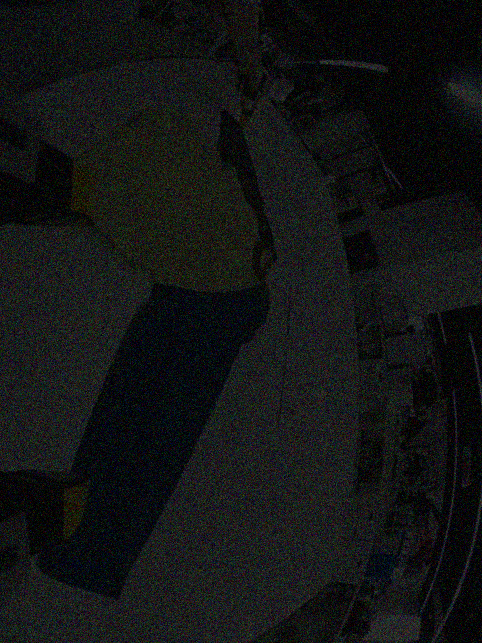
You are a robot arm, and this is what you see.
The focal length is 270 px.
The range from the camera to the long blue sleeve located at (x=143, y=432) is 0.20 metres.
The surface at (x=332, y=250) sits 1.00 metres from the camera.
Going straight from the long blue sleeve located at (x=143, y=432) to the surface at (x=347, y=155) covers 6.55 metres.
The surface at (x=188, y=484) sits 0.23 metres from the camera.
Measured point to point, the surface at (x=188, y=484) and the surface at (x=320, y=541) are 0.51 metres apart.
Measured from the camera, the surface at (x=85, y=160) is 0.21 metres away.
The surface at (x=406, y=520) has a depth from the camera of 3.24 metres.
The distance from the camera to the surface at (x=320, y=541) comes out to 0.46 metres.
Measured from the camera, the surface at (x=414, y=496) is 3.49 metres away.
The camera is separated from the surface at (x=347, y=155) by 4.81 metres.
